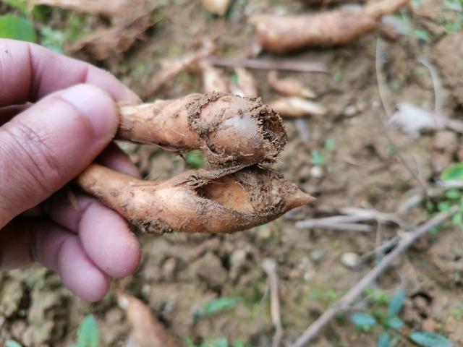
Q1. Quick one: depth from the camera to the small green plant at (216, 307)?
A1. 0.243 m.

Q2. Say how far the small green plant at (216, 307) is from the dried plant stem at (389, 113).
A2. 0.115 m.

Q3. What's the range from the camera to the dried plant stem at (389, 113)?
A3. 0.278 m.

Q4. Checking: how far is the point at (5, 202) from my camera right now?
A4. 0.195 m.

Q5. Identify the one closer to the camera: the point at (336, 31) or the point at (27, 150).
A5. The point at (27, 150).

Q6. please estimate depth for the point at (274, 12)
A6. 0.312 m.

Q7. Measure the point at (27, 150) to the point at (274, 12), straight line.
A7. 0.164 m.

